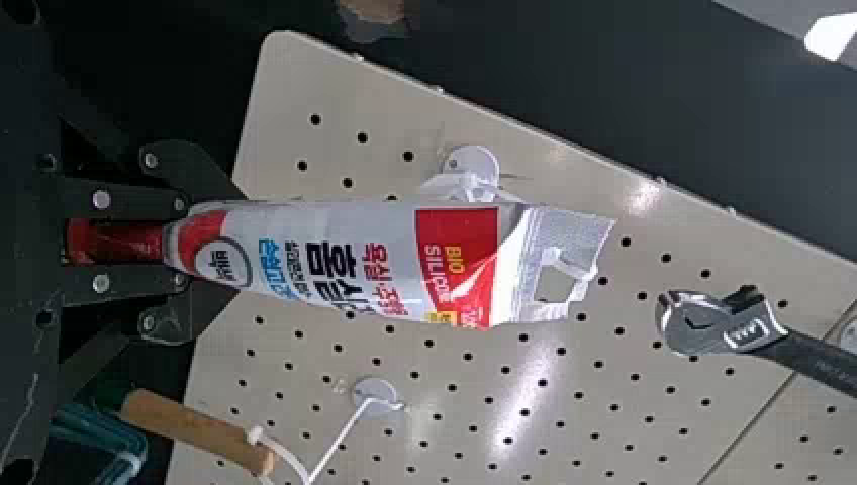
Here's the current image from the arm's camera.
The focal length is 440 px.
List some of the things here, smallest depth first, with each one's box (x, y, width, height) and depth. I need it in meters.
adjustable wrench: [657, 287, 200, 111]; 0.187 m
wooden handle tool: [119, 390, 158, 87]; 0.239 m
white pegboard: [186, 32, 671, 453]; 0.313 m
white pegboard: [705, 376, 152, 109]; 0.316 m

